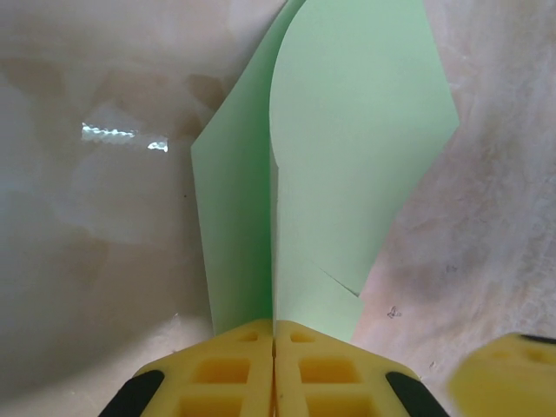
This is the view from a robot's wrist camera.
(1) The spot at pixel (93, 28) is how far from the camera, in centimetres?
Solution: 6.9 centimetres
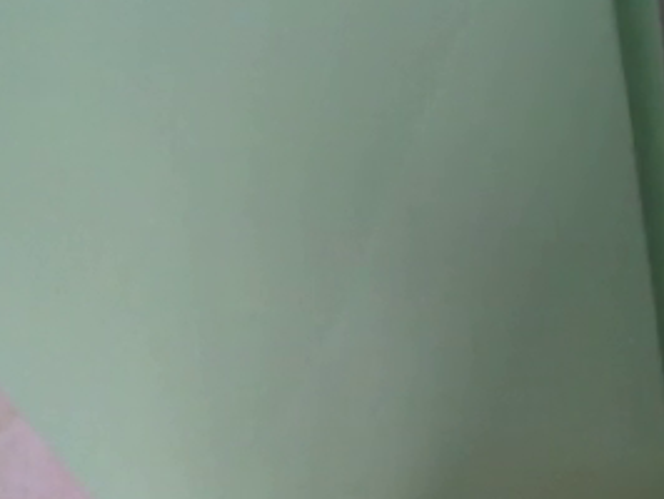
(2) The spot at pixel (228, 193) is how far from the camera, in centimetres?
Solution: 10.4 centimetres
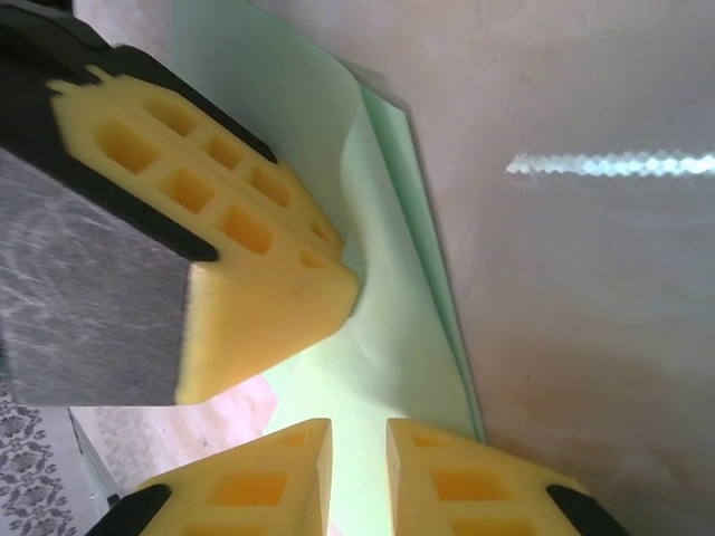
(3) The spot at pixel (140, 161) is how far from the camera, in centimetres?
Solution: 7.0 centimetres
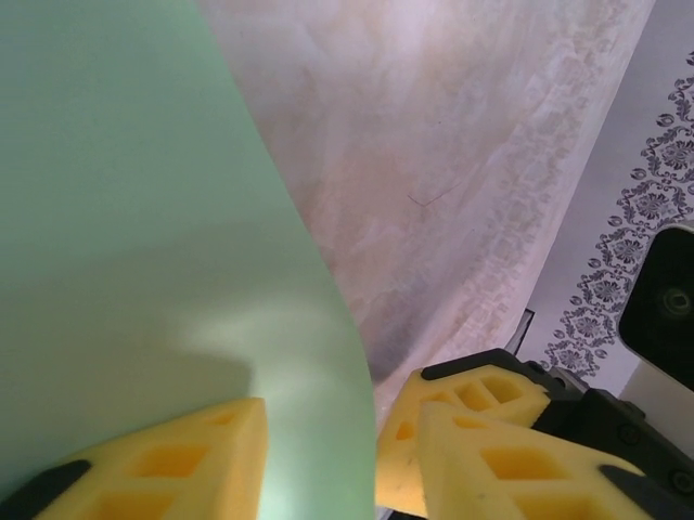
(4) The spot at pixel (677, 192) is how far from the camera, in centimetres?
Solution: 46.8 centimetres
